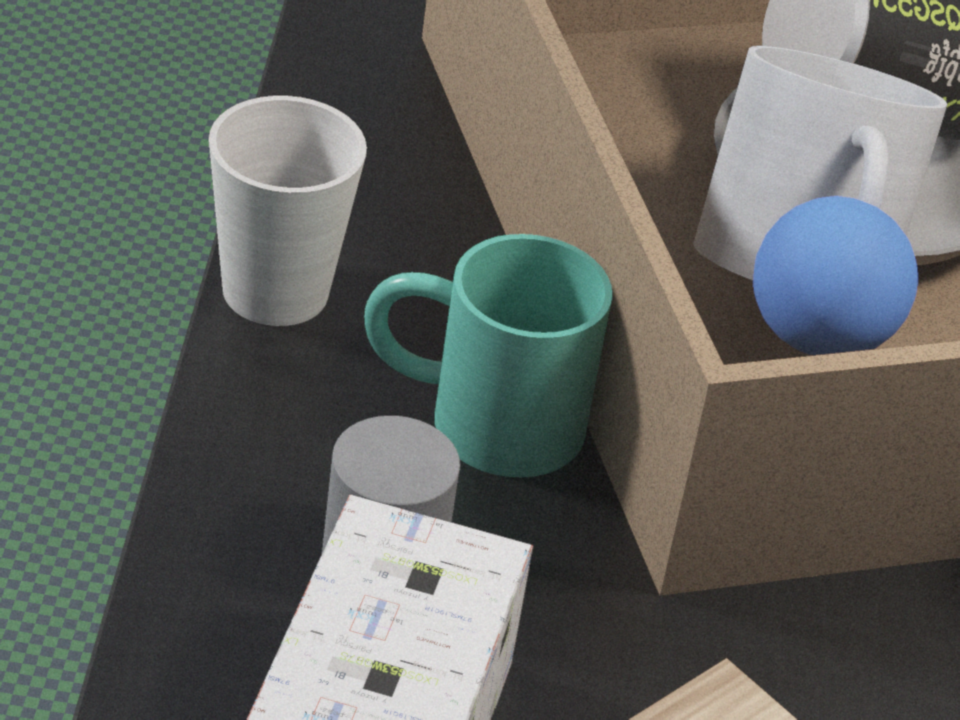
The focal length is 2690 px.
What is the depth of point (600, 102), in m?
1.370
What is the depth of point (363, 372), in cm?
120.2
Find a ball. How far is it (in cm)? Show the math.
Pixel: (835, 276)
Edges: (753, 283), (916, 266)
Span in the image = sqrt((916 - 753)**2 + (283 - 266)**2) = 164 px
Physical span ~ 6.6 cm
Depth = focal length * physical span / span in the image = 2690 * 6.6 / 164 = 108.3 cm
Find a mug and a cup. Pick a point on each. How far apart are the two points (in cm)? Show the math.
Mug: pixel (813, 148), depth ~ 115.4 cm
Cup: pixel (282, 224), depth ~ 116.9 cm
Offset across the image ~ 23.1 cm
Depth offset = 116.9 - 115.4 = 1.5 cm
Distance = sqrt(offset across the image**2 + depth offset**2) = sqrt(23.1**2 + 1.5**2) = 23.1 cm
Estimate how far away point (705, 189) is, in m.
1.326
